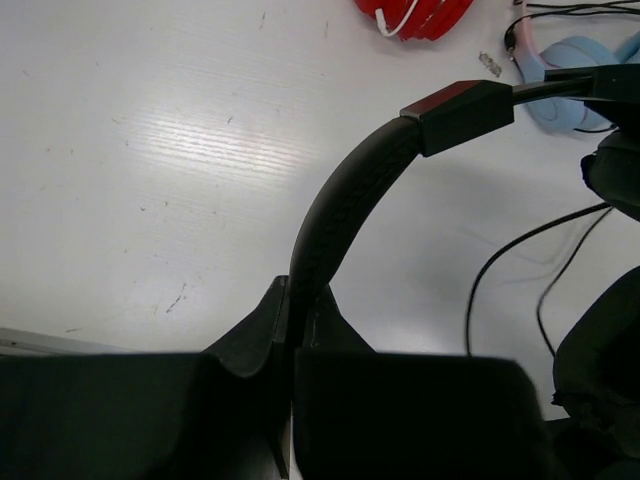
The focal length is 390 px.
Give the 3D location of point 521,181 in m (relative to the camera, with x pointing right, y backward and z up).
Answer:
(0.222, -0.429, 0.068)

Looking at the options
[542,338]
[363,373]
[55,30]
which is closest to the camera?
[363,373]

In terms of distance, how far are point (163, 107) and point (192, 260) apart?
16.1 centimetres

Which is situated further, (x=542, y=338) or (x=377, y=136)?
(x=542, y=338)

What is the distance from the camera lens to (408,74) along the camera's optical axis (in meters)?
0.41

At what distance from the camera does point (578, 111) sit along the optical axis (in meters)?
0.36

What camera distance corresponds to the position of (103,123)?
1.303 ft

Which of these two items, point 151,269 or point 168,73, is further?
point 151,269

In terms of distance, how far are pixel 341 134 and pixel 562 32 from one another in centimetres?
25.2

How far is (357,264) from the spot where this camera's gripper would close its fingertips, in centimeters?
29.1

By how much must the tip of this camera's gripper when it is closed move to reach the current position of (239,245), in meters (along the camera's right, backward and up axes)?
(-0.081, -0.276, 0.015)

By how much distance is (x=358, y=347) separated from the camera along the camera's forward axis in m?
0.09

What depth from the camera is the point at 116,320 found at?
433 mm

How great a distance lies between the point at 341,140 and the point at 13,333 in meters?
0.42

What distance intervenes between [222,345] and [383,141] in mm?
65

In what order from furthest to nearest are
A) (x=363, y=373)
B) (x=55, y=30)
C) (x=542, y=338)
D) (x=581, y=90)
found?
(x=542, y=338)
(x=55, y=30)
(x=581, y=90)
(x=363, y=373)

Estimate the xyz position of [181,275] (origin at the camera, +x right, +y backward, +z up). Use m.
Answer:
(-0.151, -0.428, -0.035)

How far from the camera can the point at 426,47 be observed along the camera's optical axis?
0.40 m

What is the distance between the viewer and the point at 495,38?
0.40 meters

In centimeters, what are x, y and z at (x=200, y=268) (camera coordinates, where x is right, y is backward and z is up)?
(-13.0, -42.8, -2.7)

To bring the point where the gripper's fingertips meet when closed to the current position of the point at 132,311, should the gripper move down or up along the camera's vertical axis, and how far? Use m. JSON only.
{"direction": "down", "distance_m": 0.059}

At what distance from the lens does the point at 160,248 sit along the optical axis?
0.42 metres

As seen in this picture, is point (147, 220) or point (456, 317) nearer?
point (147, 220)

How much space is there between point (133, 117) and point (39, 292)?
0.22 meters

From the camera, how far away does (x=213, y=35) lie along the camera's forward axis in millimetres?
389

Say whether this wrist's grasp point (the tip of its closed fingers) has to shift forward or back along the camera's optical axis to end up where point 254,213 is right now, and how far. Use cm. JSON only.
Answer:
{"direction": "forward", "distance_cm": 27.1}

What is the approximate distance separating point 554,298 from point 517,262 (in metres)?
0.07
